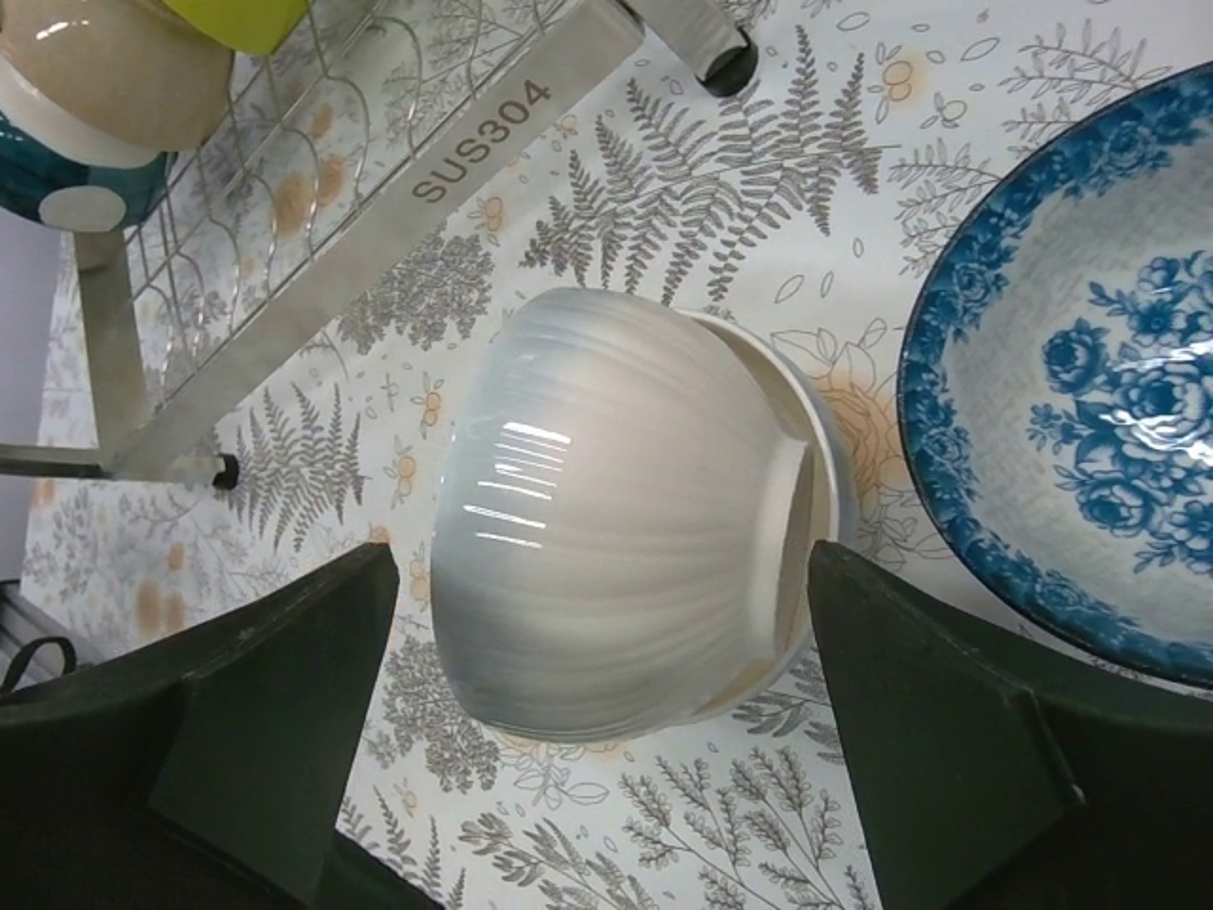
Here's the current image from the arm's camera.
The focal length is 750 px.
How wide does the hand have to open to take the white bowl at (626, 474)?
=> 74 millimeters, roughly.
Tell me which of the white bowl at (626, 474) and the blue-and-white bowl at (1054, 389) is more distant from the lens.
=> Farther: the blue-and-white bowl
